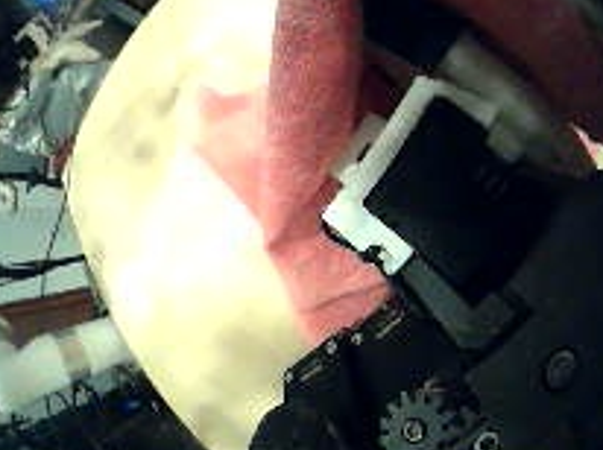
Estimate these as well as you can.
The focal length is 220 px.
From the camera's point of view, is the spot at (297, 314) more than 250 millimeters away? Nope.
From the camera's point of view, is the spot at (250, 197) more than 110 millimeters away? Yep.
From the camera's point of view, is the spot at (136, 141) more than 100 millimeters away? Yep.
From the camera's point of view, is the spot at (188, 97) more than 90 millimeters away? Yep.
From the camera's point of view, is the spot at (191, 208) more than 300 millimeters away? Nope.
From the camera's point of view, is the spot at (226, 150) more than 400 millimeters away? Nope.
